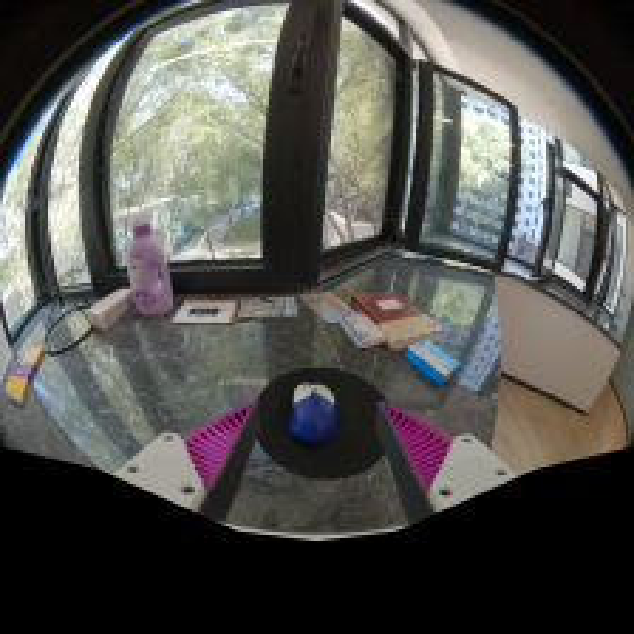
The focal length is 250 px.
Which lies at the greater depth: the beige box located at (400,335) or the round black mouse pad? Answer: the beige box
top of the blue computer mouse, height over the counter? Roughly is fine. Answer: around 4 cm
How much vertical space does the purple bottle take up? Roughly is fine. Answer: around 25 cm
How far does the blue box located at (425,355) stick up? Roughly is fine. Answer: around 3 cm
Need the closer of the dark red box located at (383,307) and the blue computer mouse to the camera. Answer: the blue computer mouse
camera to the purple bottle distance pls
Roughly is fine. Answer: around 49 cm
